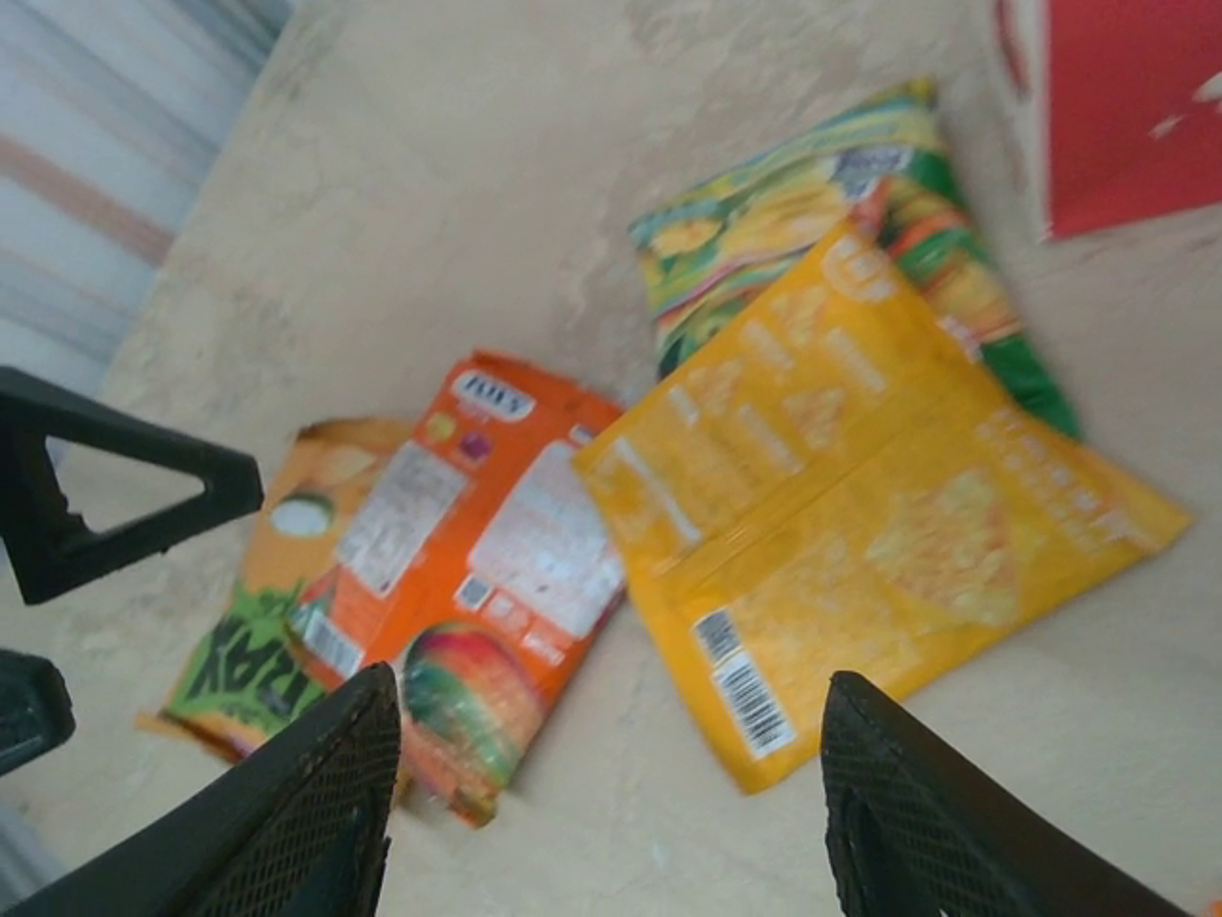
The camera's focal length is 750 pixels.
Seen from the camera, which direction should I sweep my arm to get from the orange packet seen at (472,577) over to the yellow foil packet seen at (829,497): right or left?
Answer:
right
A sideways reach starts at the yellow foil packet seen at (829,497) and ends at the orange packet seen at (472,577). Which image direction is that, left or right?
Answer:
left
